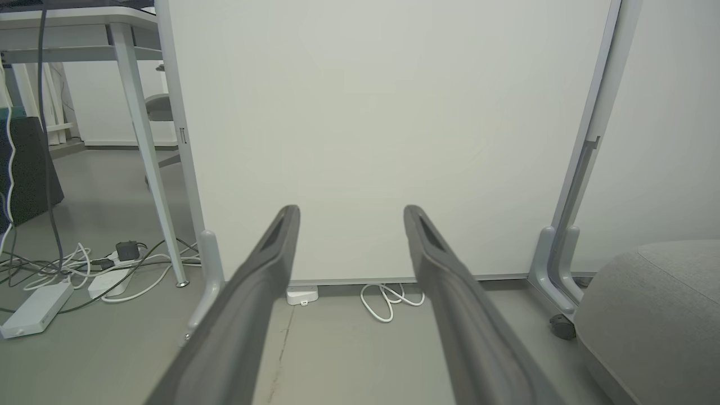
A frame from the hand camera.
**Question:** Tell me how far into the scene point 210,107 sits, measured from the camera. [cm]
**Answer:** 62.4

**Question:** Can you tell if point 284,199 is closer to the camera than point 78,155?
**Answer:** Yes.

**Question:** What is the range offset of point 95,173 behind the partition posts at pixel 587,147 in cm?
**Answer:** 136.5

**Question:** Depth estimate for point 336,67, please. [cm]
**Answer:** 60.9

